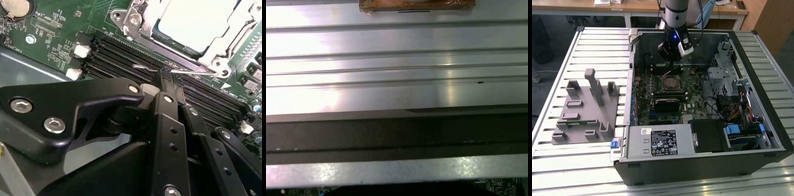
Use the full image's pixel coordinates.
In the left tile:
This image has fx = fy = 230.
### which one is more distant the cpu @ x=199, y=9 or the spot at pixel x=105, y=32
The spot at pixel x=105, y=32

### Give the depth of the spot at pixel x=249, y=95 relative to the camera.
About 19.1 centimeters

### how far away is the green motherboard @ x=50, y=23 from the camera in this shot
About 17.5 centimeters

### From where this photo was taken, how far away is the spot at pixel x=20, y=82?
About 17.2 centimeters

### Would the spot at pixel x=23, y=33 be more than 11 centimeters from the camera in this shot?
Yes

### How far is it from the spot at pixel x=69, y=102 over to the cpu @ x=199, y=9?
About 11.2 centimeters

